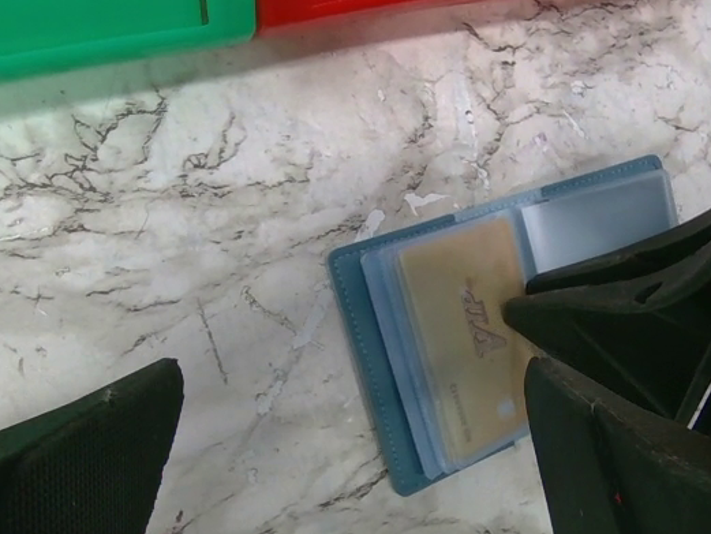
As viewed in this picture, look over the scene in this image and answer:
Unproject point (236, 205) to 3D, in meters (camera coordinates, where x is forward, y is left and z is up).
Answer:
(0.218, 0.043, 0.022)

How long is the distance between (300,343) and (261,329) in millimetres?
16

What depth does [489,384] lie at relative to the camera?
24.4 cm

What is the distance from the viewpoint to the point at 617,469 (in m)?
0.091

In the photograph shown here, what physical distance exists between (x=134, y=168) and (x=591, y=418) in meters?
0.169

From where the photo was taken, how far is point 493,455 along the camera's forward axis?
251 millimetres

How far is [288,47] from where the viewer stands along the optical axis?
0.227 m

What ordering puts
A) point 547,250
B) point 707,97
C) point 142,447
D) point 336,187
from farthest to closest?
point 707,97, point 547,250, point 336,187, point 142,447

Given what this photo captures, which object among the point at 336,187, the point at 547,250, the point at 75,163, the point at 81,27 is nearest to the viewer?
the point at 81,27

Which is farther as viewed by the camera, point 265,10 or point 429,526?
point 429,526

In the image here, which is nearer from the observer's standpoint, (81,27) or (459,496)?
(81,27)

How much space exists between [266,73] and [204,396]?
12.0 centimetres

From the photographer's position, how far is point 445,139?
24.8 centimetres

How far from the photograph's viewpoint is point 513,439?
9.91 inches

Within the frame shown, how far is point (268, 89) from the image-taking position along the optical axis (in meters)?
0.224

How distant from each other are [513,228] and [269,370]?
0.387 feet

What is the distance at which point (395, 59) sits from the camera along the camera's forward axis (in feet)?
0.791

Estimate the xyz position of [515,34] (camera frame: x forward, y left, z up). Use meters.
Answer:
(0.261, -0.070, 0.102)

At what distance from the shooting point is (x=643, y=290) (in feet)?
0.576

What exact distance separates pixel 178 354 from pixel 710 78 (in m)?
0.292

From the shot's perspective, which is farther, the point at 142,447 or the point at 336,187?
the point at 336,187

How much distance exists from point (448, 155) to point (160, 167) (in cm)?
11.4

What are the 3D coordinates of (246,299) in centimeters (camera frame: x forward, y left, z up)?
(21.8, 4.0, -1.2)
